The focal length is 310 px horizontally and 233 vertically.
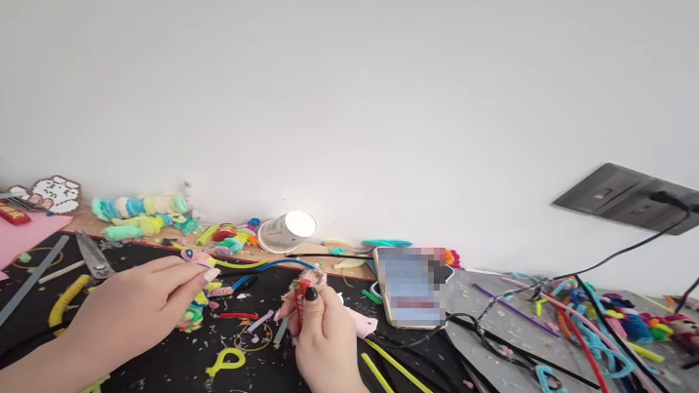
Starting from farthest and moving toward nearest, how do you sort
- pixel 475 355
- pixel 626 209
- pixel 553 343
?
pixel 626 209, pixel 553 343, pixel 475 355

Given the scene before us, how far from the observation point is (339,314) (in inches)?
9.71

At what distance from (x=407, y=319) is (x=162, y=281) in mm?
294

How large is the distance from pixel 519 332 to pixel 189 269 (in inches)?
18.29

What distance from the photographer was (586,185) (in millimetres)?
485

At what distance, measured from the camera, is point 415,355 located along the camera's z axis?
333 mm

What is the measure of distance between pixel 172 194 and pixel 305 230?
188 millimetres

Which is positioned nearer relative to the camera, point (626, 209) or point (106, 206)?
point (106, 206)

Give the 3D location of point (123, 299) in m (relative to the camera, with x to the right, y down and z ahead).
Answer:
(-0.156, 0.093, 0.180)

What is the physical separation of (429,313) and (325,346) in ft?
0.67

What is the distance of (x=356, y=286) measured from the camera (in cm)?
42.0

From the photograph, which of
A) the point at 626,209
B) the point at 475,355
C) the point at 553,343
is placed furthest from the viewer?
the point at 626,209

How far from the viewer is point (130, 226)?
1.133 ft

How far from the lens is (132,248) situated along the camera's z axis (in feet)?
1.12

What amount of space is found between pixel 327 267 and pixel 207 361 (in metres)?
0.24

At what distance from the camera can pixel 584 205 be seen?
1.649 ft

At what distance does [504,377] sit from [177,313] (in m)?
0.38

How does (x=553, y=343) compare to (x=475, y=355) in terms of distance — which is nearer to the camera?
(x=475, y=355)

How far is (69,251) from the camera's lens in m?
0.30

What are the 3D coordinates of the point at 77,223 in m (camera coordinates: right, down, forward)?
(-0.346, 0.043, 0.351)

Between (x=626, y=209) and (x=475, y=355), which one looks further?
(x=626, y=209)

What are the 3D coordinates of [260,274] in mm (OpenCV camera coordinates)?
(-113, 131, 362)

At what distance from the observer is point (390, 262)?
17.22 inches
